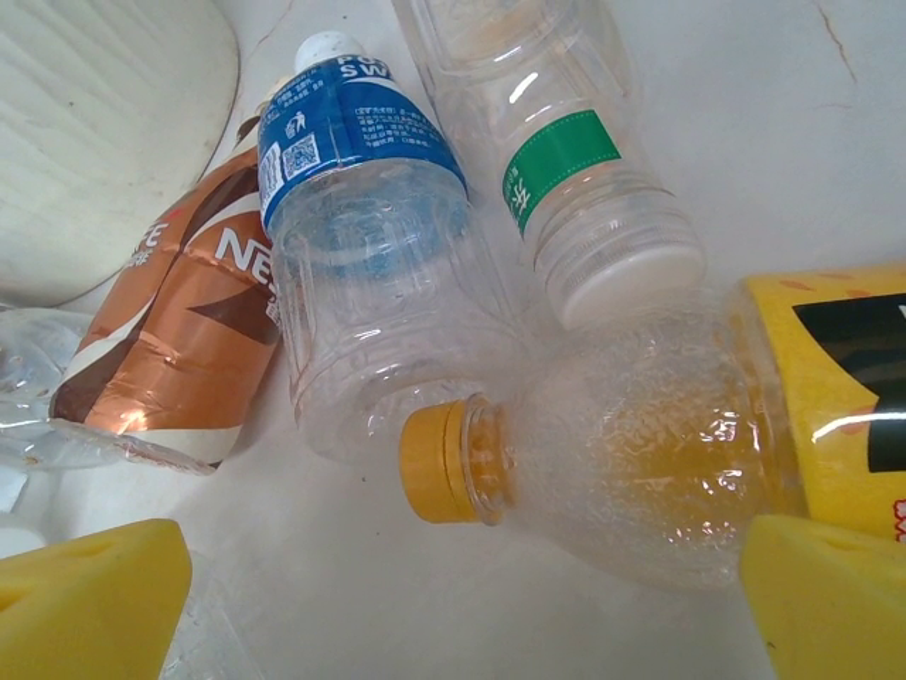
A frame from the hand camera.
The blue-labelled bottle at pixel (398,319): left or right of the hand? From what I can see, left.
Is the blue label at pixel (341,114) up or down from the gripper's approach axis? It's up in the gripper's frame.
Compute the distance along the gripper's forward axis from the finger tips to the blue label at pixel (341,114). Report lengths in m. 0.11 meters or so.
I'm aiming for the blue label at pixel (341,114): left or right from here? Hmm, left.
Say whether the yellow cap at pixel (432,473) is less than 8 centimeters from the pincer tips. Yes.
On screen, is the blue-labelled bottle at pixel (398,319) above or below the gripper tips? In the picture, the blue-labelled bottle at pixel (398,319) is above the gripper tips.
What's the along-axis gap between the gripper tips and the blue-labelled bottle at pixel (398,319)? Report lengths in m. Approx. 0.07 meters.
